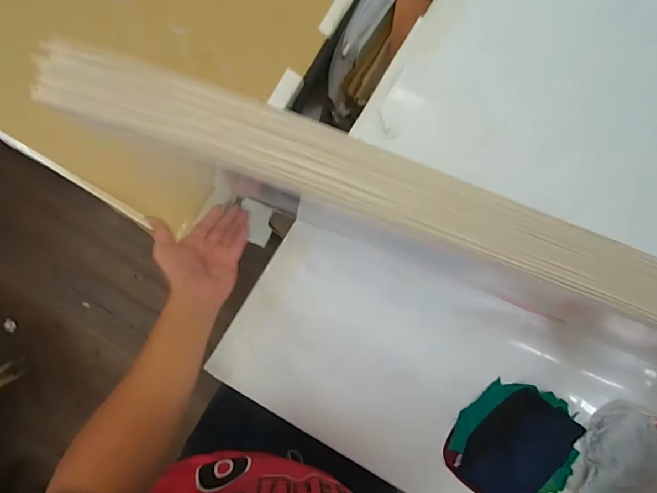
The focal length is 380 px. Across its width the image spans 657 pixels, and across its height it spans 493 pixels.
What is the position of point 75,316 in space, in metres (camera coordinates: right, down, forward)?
(-0.939, 0.262, 1.433)

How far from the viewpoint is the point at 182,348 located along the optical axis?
1.399 ft

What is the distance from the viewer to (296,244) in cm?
52.9

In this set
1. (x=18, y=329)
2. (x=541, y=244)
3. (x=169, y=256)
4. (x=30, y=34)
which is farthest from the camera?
(x=18, y=329)

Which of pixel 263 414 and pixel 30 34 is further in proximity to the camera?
pixel 30 34

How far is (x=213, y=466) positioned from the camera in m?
0.433

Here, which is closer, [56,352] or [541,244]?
[541,244]

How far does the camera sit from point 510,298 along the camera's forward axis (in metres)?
0.531

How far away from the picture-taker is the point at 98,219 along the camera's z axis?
1.416m

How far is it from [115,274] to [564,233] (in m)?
1.585

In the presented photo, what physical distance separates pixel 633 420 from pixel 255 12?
30.93 inches

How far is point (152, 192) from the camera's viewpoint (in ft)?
2.801

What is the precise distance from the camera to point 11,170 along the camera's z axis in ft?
3.997

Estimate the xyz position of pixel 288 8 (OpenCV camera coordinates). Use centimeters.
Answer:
(-5.7, -34.2, 56.6)

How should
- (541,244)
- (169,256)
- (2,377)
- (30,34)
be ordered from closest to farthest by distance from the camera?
1. (541,244)
2. (169,256)
3. (30,34)
4. (2,377)

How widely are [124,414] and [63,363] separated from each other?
1347mm

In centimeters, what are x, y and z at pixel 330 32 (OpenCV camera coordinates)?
(0.3, -29.8, 54.8)

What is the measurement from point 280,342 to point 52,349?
1314 mm

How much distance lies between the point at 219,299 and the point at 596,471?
571 mm

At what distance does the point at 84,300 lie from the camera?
144.3cm

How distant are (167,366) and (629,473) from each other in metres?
0.634

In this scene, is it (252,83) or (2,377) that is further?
(2,377)

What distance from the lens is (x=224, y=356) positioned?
532 mm
